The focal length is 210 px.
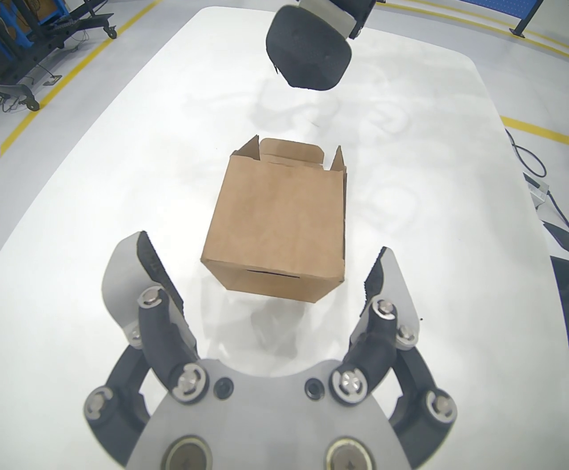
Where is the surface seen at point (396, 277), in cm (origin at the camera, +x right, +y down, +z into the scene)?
(6.0, 1.8, 10.0)

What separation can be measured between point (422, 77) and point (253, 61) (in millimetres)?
297

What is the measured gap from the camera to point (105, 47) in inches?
62.61

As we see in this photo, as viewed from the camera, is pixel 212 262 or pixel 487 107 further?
pixel 487 107

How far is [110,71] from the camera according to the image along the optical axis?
1.43 metres

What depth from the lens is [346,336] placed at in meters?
0.18

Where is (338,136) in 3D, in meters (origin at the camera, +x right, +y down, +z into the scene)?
(0.088, -0.134, 0.277)

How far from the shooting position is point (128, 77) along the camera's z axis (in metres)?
1.38

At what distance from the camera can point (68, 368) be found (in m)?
0.16

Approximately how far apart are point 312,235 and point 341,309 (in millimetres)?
97

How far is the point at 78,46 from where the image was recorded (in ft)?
5.33

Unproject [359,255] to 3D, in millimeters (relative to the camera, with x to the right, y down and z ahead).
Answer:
(86, 16, 208)

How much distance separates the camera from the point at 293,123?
0.933ft

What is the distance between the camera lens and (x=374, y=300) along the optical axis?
8.6 centimetres

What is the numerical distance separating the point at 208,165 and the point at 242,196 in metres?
0.14

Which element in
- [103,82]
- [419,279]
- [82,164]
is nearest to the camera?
[419,279]

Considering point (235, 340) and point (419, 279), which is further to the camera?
point (419, 279)

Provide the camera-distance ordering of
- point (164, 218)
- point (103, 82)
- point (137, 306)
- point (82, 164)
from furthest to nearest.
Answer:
point (103, 82) → point (82, 164) → point (164, 218) → point (137, 306)

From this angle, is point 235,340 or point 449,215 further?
point 449,215

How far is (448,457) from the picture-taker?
0.454 feet

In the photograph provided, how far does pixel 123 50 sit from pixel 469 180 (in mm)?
2390

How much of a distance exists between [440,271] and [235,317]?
0.20 metres

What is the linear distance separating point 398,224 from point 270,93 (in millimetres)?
258
